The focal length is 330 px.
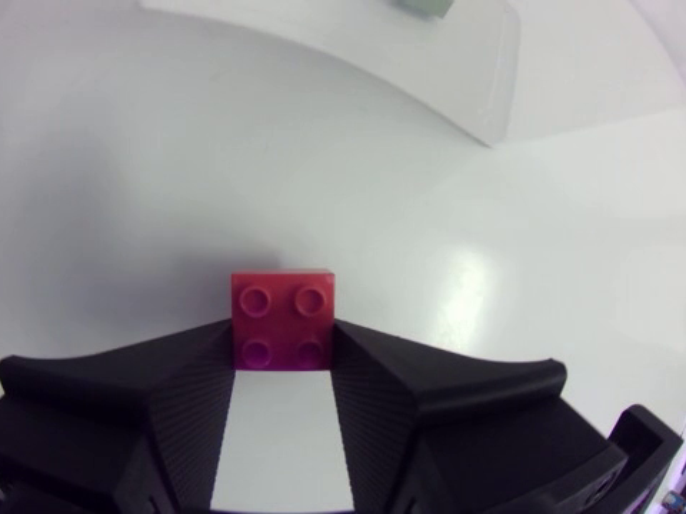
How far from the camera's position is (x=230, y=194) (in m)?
0.133

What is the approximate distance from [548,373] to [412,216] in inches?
3.97

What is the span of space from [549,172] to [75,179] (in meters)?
0.264

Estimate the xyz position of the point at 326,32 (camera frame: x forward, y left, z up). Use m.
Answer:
(0.140, 0.004, 0.117)

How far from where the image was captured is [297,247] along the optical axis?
13.9cm

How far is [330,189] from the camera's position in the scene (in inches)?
5.55

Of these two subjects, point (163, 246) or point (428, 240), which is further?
point (428, 240)

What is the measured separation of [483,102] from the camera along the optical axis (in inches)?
6.11

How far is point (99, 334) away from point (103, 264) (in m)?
0.036

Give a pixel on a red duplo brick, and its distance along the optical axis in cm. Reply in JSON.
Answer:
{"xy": [285, 320], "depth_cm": 9.6}

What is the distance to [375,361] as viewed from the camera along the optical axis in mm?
68

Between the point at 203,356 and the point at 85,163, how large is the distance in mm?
129

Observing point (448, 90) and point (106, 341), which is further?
point (448, 90)

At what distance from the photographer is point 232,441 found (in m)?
0.134

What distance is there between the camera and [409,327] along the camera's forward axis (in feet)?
0.483

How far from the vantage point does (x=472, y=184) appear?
0.502ft

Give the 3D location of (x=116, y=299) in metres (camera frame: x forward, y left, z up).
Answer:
(0.124, 0.104, -0.021)

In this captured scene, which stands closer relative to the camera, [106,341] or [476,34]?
[106,341]
